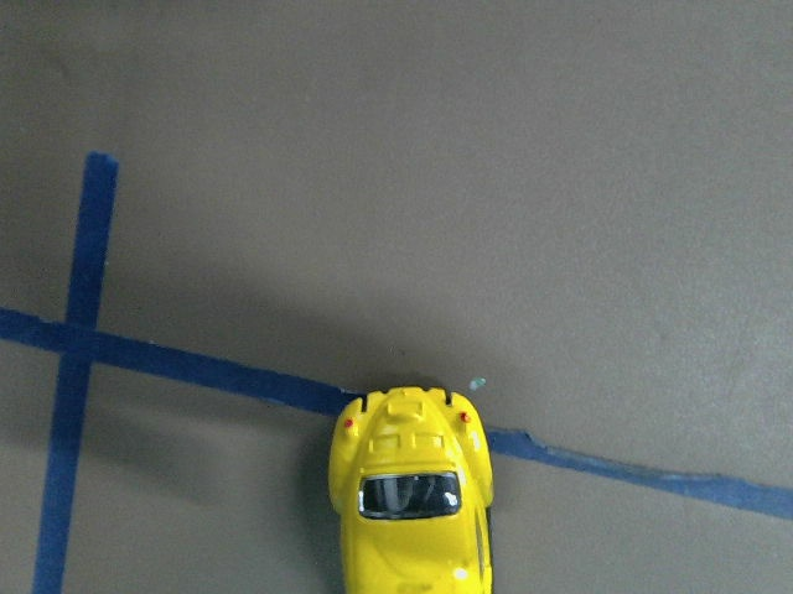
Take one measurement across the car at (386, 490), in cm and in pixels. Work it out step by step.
True size: about 4.5 cm
Edge pixels: (330, 490), (492, 490)
Apparent size = 492 - 330 = 162 px
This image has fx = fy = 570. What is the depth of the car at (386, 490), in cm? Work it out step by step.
Distance = focal length * true size / apparent size = 570 * 4.5 / 162 = 15.8 cm
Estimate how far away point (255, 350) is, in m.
0.179
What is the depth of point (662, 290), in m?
0.172
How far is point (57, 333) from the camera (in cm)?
18.0
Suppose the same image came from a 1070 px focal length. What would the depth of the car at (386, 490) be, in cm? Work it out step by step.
Distance = focal length * true size / apparent size = 1070 * 4.5 / 162 = 29.7 cm
